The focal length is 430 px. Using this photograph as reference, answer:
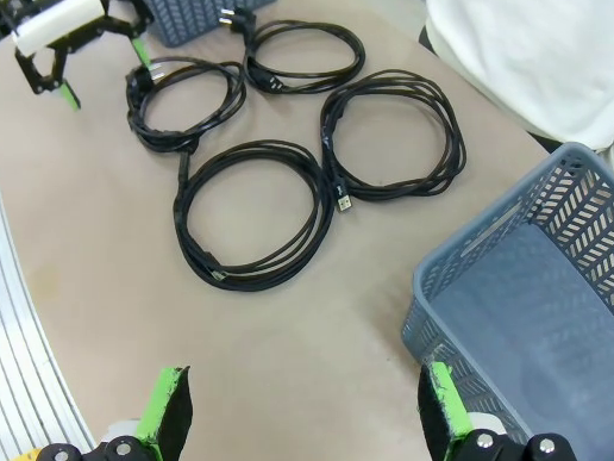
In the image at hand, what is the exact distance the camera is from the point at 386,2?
618mm

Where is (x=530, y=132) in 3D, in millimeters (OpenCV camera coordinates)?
(288, -130, 497)

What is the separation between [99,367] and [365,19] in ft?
1.90

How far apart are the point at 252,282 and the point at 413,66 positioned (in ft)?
1.19

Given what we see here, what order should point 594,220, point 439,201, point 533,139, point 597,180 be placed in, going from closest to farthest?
1. point 597,180
2. point 594,220
3. point 439,201
4. point 533,139

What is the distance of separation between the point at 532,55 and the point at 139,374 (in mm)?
549

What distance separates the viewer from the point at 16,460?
40.6 cm

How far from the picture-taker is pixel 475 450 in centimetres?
8.5

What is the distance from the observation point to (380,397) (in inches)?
14.13

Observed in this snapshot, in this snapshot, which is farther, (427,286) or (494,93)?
(494,93)

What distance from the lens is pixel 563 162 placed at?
332 mm

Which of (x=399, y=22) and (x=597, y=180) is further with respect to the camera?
(x=399, y=22)

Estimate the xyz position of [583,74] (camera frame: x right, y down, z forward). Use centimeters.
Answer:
(31.0, -18.0, 39.2)

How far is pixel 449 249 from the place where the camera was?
28.6 cm

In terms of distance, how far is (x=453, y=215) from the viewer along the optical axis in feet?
1.44

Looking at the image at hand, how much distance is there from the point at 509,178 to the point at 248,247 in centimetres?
30.4

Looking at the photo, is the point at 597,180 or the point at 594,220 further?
the point at 594,220

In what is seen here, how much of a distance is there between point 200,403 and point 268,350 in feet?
0.26

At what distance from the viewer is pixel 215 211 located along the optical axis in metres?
0.45

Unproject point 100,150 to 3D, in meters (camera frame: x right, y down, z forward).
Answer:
(-0.261, -0.104, 0.498)

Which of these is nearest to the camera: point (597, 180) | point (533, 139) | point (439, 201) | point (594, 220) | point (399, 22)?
point (597, 180)

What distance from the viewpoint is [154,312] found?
1.319ft

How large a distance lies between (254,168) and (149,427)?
0.40m
